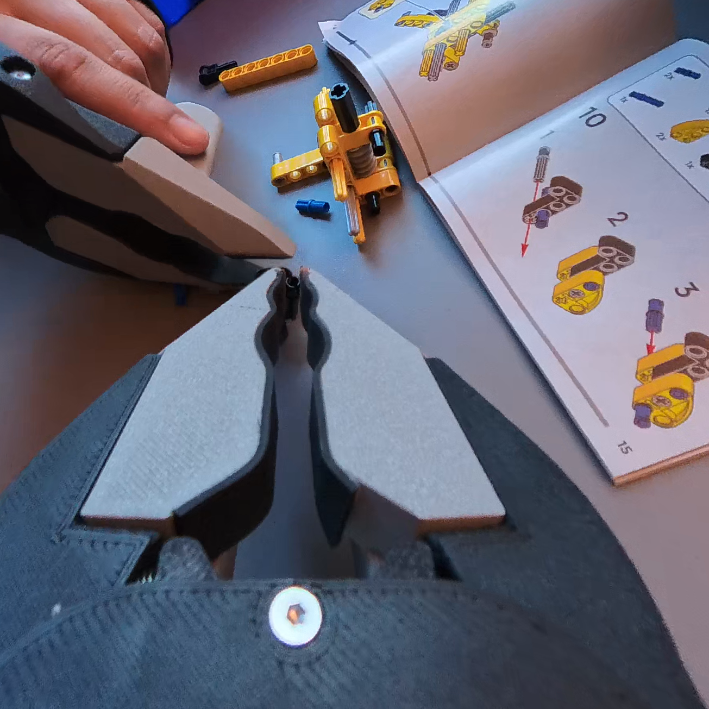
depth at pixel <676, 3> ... 17.2 centimeters
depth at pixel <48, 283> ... 22.2 centimeters
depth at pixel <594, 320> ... 14.5 centimeters
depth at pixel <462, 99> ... 16.4 centimeters
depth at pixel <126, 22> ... 15.5 centimeters
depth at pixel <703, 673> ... 12.0 centimeters
